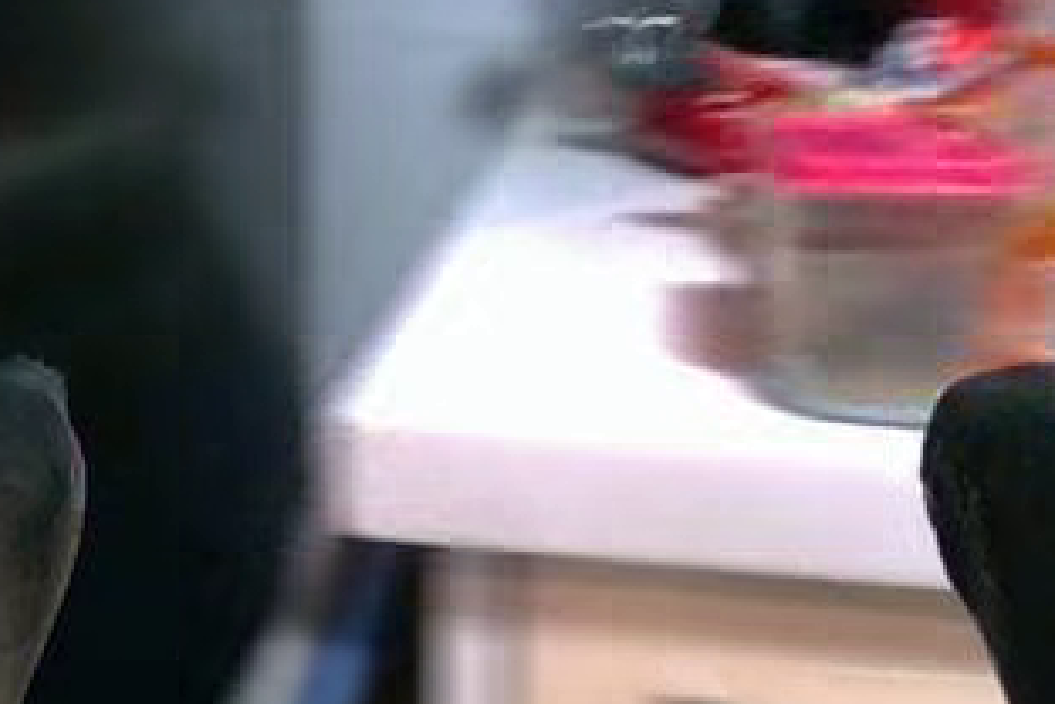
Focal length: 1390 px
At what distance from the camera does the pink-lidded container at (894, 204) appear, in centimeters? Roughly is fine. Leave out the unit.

36

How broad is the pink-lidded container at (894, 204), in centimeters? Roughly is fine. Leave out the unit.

6

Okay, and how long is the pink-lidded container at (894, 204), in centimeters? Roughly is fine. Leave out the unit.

9

